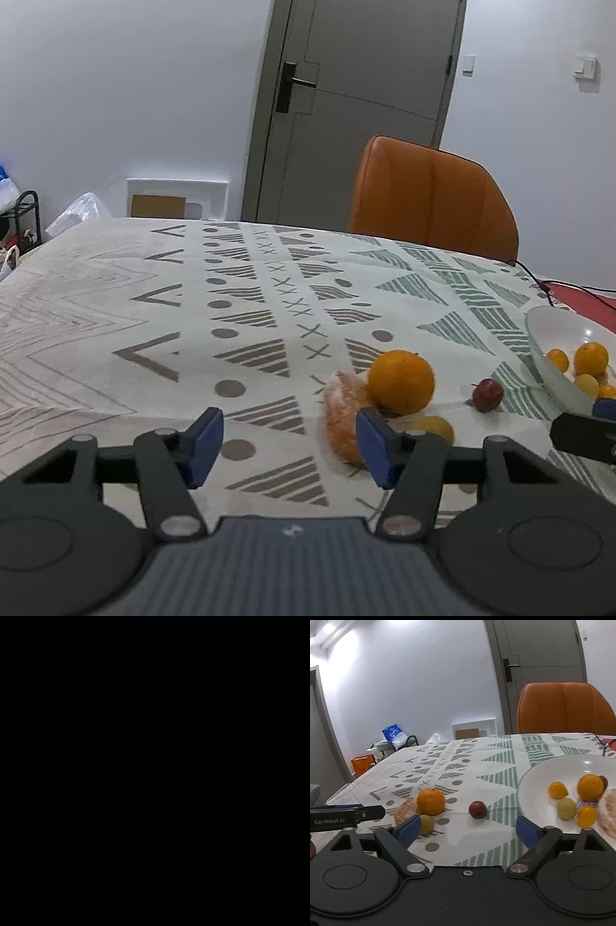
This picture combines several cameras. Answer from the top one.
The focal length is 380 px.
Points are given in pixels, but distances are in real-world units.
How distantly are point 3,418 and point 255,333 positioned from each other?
6.98 inches

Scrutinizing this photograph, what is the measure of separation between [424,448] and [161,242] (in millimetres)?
374

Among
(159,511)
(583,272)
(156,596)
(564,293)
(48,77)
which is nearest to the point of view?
(156,596)

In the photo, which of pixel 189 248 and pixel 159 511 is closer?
pixel 159 511

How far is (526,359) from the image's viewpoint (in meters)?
0.310

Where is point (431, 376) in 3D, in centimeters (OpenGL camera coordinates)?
(7.6, -4.1, -22.1)

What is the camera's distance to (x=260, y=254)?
40.2 cm

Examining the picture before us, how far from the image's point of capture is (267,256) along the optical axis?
1.306 feet

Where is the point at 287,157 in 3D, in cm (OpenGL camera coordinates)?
(-8.6, 65.9, -156.4)

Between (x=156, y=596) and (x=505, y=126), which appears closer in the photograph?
(x=156, y=596)

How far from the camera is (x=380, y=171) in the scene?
710 mm

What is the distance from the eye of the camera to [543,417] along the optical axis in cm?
24.0

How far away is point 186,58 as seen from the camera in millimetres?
1259

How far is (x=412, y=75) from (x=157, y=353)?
5.751 feet

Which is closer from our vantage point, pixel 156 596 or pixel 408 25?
pixel 156 596

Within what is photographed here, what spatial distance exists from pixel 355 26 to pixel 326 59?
21.4 centimetres

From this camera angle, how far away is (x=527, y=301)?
44.9cm

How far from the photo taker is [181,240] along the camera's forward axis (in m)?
0.407

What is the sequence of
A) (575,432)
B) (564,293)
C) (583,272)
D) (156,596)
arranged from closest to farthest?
1. (156,596)
2. (575,432)
3. (564,293)
4. (583,272)

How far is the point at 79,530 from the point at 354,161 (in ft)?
5.717

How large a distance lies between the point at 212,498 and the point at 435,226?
2.661 feet

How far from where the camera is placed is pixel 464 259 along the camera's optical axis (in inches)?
21.44

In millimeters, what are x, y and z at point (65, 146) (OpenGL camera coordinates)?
(-1055, 733, -1306)
